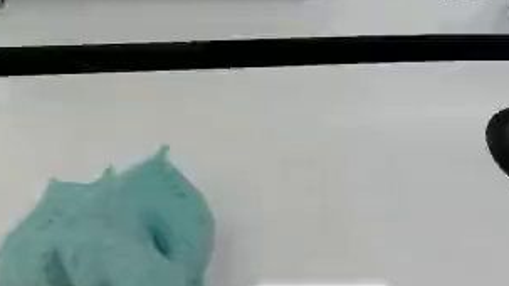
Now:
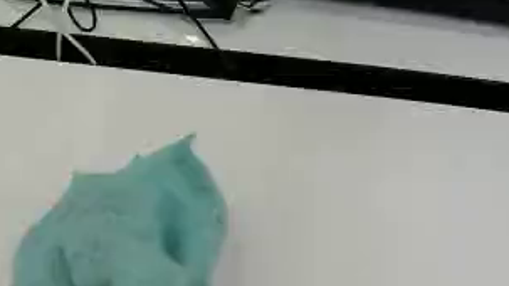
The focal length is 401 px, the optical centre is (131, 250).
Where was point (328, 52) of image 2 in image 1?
[54, 36]
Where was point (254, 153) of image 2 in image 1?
out of view
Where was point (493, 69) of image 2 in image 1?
[208, 28]
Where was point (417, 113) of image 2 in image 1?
[134, 81]
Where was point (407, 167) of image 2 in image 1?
[117, 133]
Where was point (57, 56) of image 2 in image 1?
out of view
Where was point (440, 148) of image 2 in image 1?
[151, 110]
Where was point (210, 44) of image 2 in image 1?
out of view
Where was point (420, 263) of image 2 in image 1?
hidden
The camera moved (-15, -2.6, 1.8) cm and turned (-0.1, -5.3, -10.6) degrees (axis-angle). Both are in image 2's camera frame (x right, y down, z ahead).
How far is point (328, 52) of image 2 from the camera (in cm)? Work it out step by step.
Same point in image 1: (54, 36)
Lens distortion: small
Corrected for the turn = (54, 36) rotated by (0.1, 5.3, 10.6) degrees = (132, 30)
Shift in x = 132 - 328 = -196 px
Pixels from centre = 132 - 131 = 1 px
Depth = (focal length · move right - pixels from centre · move ahead) / shift = (401 · (-15) - 1 · 1.8) / (-196) = (-6015 - 1.8) / (-196) = -6016.8 / (-196) = 30.7 cm
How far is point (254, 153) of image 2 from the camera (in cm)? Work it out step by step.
Same point in image 1: out of view, so can't triangulate
Depth by eye ≈ 26.7 cm
